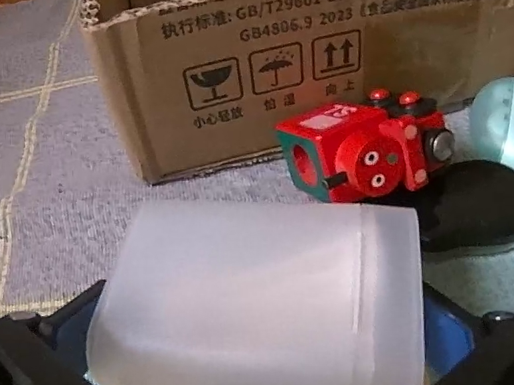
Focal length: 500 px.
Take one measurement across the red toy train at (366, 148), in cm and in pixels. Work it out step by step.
Physical size ≈ 6.1 cm
Edge pixels: (290, 172), (445, 125)
Apparent size = √((445 - 290)² + (172 - 125)²) = 162 px
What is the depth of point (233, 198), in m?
0.197
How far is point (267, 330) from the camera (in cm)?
10.9
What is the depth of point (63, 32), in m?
0.317
